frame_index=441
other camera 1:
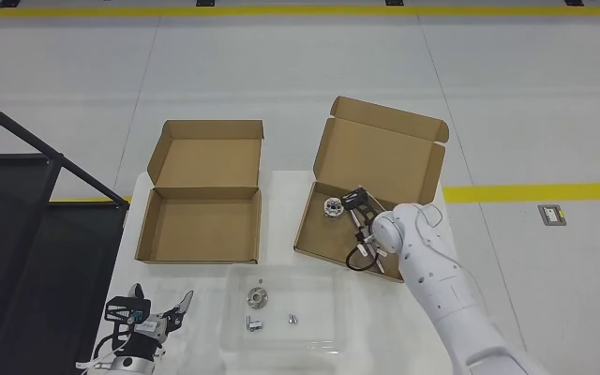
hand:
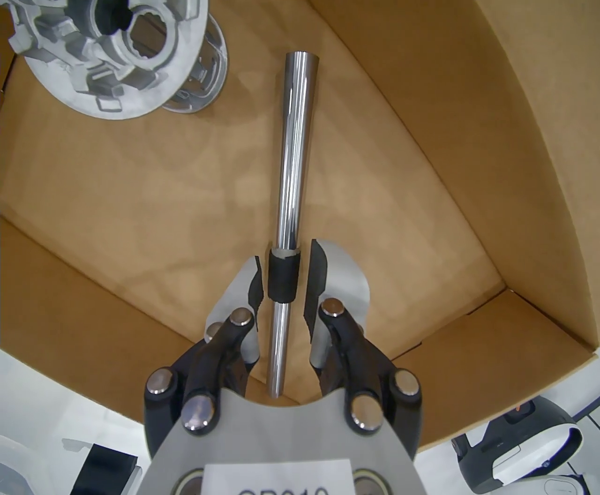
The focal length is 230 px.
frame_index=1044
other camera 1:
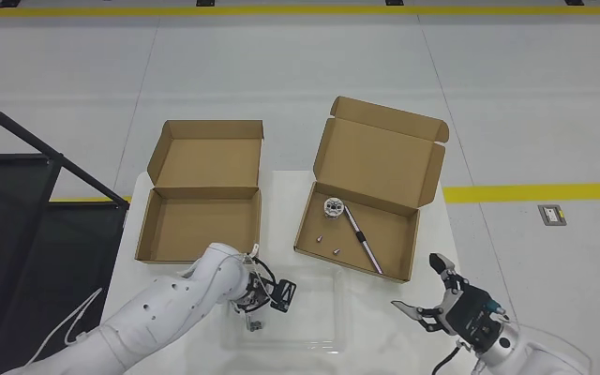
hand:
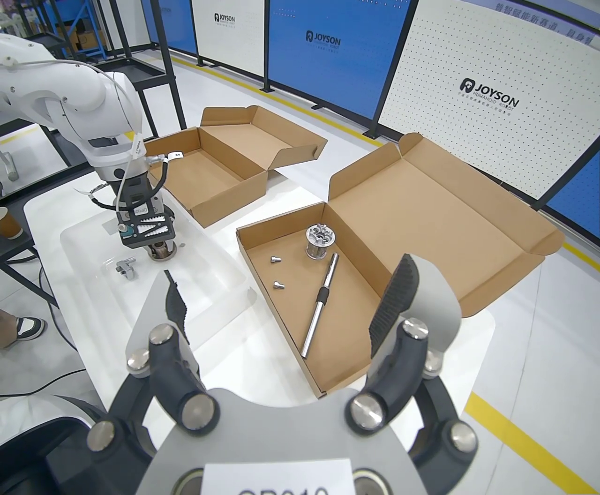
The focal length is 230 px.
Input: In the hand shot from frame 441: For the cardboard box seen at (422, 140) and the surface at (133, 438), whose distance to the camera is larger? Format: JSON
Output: {"value": "surface at (133, 438)"}
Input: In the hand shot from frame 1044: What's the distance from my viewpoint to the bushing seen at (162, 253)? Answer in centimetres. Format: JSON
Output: {"value_cm": 43.7}
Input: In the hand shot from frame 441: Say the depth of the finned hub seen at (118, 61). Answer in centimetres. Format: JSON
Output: {"value_cm": 5.7}
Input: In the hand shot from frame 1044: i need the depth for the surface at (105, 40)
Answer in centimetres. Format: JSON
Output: {"value_cm": 272.0}
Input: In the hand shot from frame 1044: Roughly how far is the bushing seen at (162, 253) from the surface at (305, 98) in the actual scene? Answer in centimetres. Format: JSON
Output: {"value_cm": 233.4}
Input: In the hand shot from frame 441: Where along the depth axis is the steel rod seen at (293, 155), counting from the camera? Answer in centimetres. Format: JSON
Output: {"value_cm": 11.1}
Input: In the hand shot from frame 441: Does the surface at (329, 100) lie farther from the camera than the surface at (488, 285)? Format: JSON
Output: {"value": false}
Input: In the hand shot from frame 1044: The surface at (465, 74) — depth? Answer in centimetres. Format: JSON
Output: {"value_cm": 138.8}
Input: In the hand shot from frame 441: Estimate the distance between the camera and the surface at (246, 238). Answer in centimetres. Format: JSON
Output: {"value_cm": 15.0}
